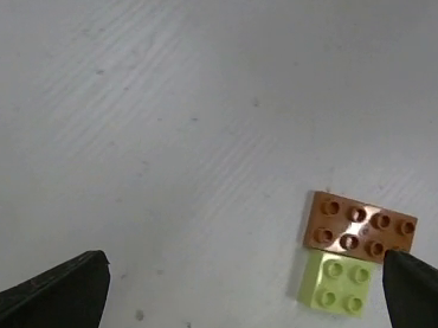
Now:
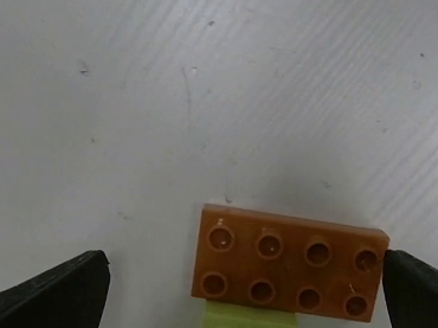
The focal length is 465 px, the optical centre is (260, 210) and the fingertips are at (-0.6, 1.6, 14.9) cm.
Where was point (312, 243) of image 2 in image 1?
[382, 215]
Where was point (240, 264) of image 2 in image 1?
[342, 224]
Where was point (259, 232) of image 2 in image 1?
[354, 207]
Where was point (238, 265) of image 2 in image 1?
[340, 225]
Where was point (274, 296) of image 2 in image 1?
[359, 246]
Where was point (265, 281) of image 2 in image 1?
[355, 236]
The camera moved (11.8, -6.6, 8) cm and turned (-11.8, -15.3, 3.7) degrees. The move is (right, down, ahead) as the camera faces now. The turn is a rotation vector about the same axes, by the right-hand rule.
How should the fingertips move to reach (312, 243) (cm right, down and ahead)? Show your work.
In image 1: (382, 215)
Lens distortion: small
Without the rotation = (382, 215) rotated by (11.8, 15.3, -3.7) degrees = (530, 99)
Parallax in x = 530 - 312 = 218 px
Pixels from centre = 530 - 260 = 270 px
Depth = (focal length · move right - pixels from centre · move ahead) / parallax = (465 · 11.8 - 270 · 8) / 218 = (5487 - 2160) / 218 = 3327 / 218 = 15.3 cm
Right of the camera = (x - centre x) · depth / focal length = (312 - 260) · 15.3 / 465 = 1.7 cm
Down from the camera = (y - centre y) · depth / focal length = (243 - 210) · 15.3 / 465 = 1.1 cm
From the fingertips = (right, down, depth) - fingertips = (1.7, 1.1, 15.3) - (-0.6, 1.6, 14.9) = (2.3, -0.5, 0.4) cm
Would the fingertips close on that exact spot? maybe
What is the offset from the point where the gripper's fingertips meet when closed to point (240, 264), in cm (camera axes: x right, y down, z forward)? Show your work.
In image 1: (342, 224)
Lens distortion: small
Without the rotation = (342, 224) rotated by (11.8, 15.3, -3.7) degrees = (480, 113)
Parallax in x = 480 - 240 = 240 px
Pixels from centre = 480 - 260 = 220 px
Depth = (focal length · move right - pixels from centre · move ahead) / parallax = (465 · 11.8 - 220 · 8) / 240 = (5487 - 1760) / 240 = 3727 / 240 = 15.5 cm
Right of the camera = (x - centre x) · depth / focal length = (240 - 260) · 15.5 / 465 = -0.7 cm
Down from the camera = (y - centre y) · depth / focal length = (264 - 210) · 15.5 / 465 = 1.8 cm
From the fingertips = (right, down, depth) - fingertips = (-0.7, 1.8, 15.5) - (-0.6, 1.6, 14.9) = (-0.1, 0.2, 0.6) cm
Would the fingertips close on that exact spot? yes
